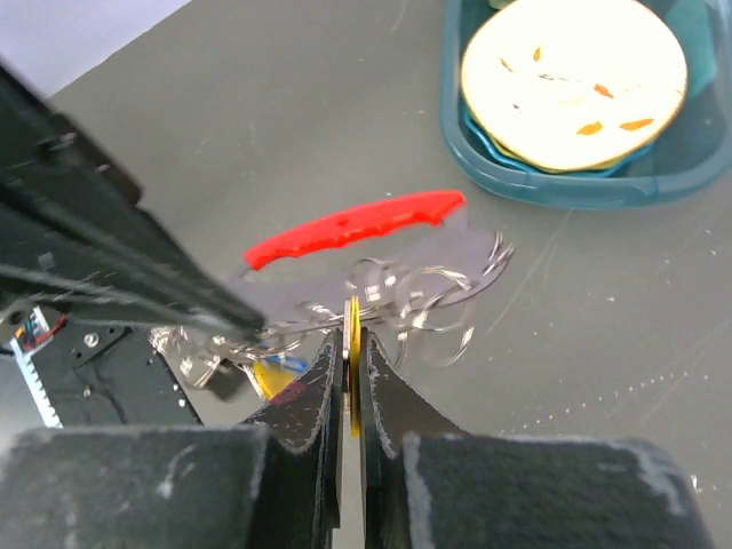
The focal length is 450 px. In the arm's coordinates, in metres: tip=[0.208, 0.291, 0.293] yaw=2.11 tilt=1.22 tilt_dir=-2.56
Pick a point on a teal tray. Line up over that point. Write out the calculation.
Teal tray: pixel (690, 157)
Going straight down, the gripper lands at: (354, 338)
Gap right in the image ≈ 0.266 m
Gap up in the image ≈ 0.201 m
Image right, in the arm's axes = (cos(yaw), sin(yaw)) = (cos(2.11), sin(2.11)) = (-0.513, 0.858)
Image up, in the arm's axes = (-sin(yaw), cos(yaw)) = (-0.858, -0.513)
Move = gap right × image right + gap up × image up = 0.266 × (-0.513, 0.858) + 0.201 × (-0.858, -0.513) = (-0.309, 0.125) m
Target = tip + move = (0.208, 0.291) + (-0.309, 0.125) = (-0.101, 0.416) m
Distance to move = √((-0.309)² + 0.125²) = 0.333 m
Lined up before moving (within 0.02 m)? 0.333 ≥ 0.02, so no
